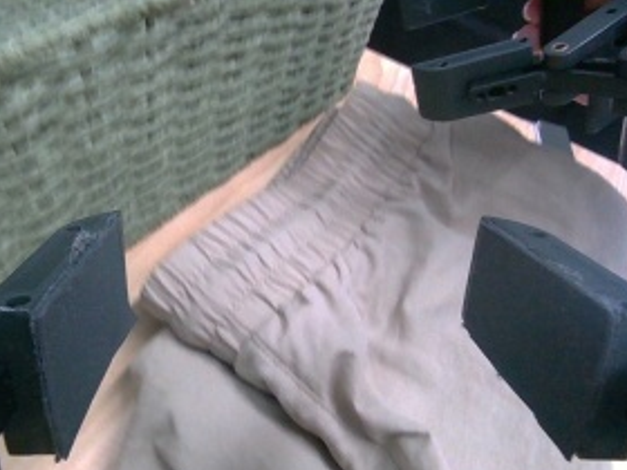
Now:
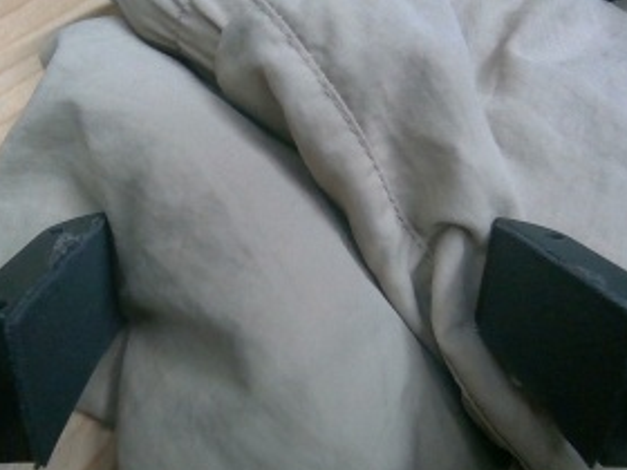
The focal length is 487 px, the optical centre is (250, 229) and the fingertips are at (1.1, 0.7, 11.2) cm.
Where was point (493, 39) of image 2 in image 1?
[395, 295]
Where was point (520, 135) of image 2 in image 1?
[418, 367]
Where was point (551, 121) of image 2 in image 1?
[434, 357]
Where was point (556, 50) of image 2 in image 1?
[436, 291]
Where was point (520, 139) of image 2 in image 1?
[418, 371]
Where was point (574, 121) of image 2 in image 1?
[446, 357]
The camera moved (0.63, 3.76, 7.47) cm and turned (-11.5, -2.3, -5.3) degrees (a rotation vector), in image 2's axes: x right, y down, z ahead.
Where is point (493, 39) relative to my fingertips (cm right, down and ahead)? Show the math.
In image 1: (395, 295)
Lens distortion: small
With the camera's turn undone = (395, 295) rotated by (11.5, 2.3, 5.3) degrees = (413, 211)
Shift in y = 211 − 39 = 172 px
Pixels from centre = 211 − 229 = -18 px
Depth = (focal length × move down − pixels from centre × move ahead) ÷ shift = (487 × 3.76 − (-18) × 7.47) ÷ 172 = (1831.12 − (-134.46)) ÷ 172 = 1965.58 ÷ 172 = 11.4 cm
Right of the camera = (x − centre x) × depth ÷ focal length = (493 − 250) × 11.4 ÷ 487 = 5.7 cm
Down from the camera = (y − centre y) × depth ÷ focal length = (39 − 229) × 11.4 ÷ 487 = -4.4 cm
From the fingertips = (right, down, depth) − fingertips = (5.7, -4.4, 11.4) − (1.1, 0.7, 11.2) = (4.6, -5.1, 0.2) cm
If I closed now, would that point be between the fingertips? no
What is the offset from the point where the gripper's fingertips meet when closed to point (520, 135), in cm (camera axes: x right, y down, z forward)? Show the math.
In image 1: (418, 367)
Lens distortion: small
With the camera's turn undone = (418, 367) rotated by (11.5, 2.3, 5.3) degrees = (424, 282)
Shift in y = 282 − 135 = 147 px
Pixels from centre = 282 − 229 = 53 px
Depth = (focal length × move down − pixels from centre × move ahead) ÷ shift = (487 × 3.76 − 53 × 7.47) ÷ 147 = (1831.12 − 395.91) ÷ 147 = 1435.21 ÷ 147 = 9.8 cm
Right of the camera = (x − centre x) × depth ÷ focal length = (520 − 250) × 9.8 ÷ 487 = 5.4 cm
Down from the camera = (y − centre y) × depth ÷ focal length = (135 − 229) × 9.8 ÷ 487 = -1.9 cm
From the fingertips = (right, down, depth) − fingertips = (5.4, -1.9, 9.8) − (1.1, 0.7, 11.2) = (4.3, -2.6, -1.4) cm
If I closed now, would that point be between the fingertips? no
